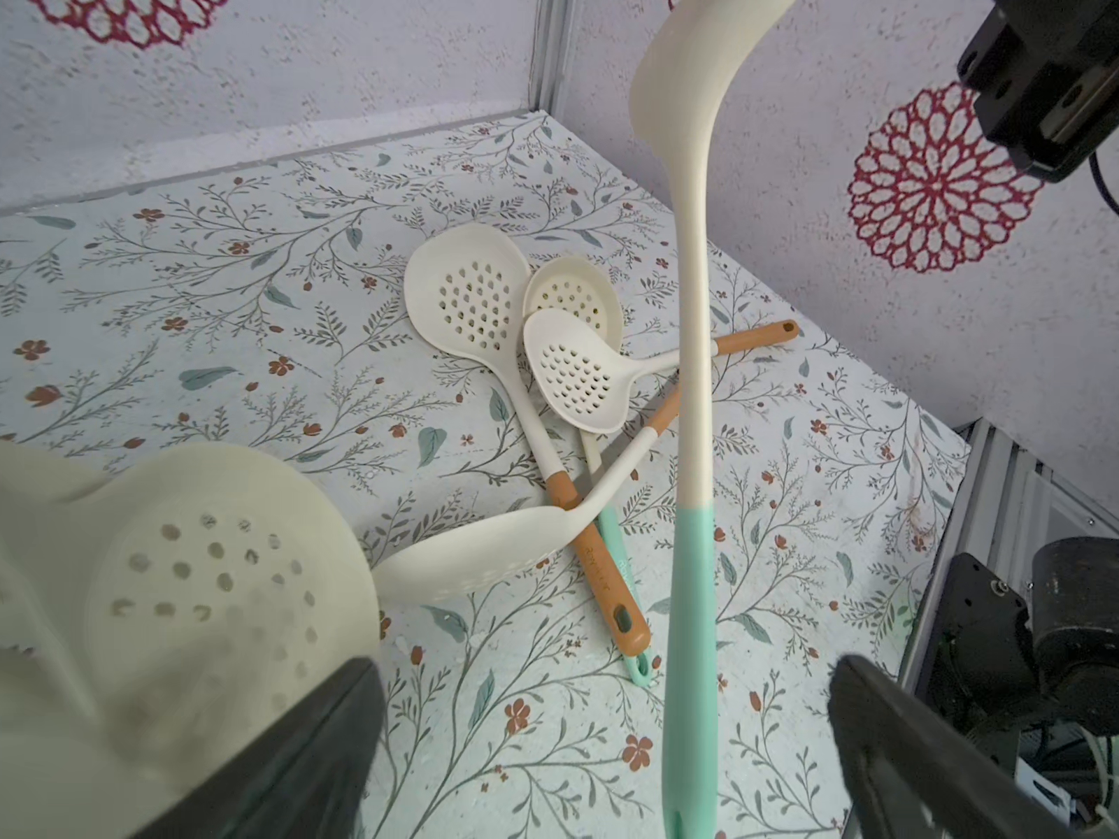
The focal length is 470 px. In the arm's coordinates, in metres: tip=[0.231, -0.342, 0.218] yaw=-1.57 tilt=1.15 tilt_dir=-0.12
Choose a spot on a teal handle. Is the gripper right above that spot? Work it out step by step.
Teal handle: pixel (606, 522)
Spot straight below the gripper: (515, 762)
Gap right in the image ≈ 0.045 m
Gap up in the image ≈ 0.136 m
Image right, in the arm's axes = (cos(yaw), sin(yaw)) = (cos(-1.57), sin(-1.57)) = (0.001, -1.000)
Image up, in the arm's axes = (-sin(yaw), cos(yaw)) = (1.000, 0.001)
Move = gap right × image right + gap up × image up = 0.045 × (0.001, -1.000) + 0.136 × (1.000, 0.001) = (0.136, -0.045) m
Target = tip + move = (0.231, -0.342) + (0.136, -0.045) = (0.367, -0.387) m
Distance to move = √(0.136² + (-0.045)²) = 0.143 m
Lined up (within 0.02 m)? 0.143 ≥ 0.02, so no
